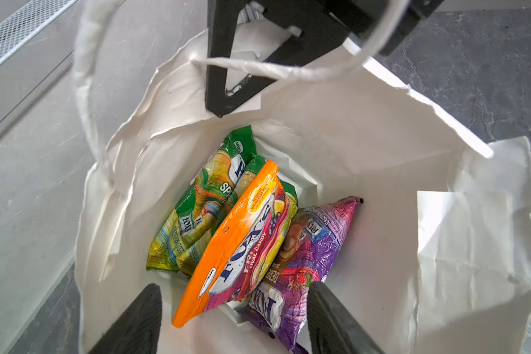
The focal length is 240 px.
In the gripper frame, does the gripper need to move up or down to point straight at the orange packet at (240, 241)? Down.
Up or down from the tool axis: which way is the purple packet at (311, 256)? Down.
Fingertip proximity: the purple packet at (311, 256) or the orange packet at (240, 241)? The orange packet.
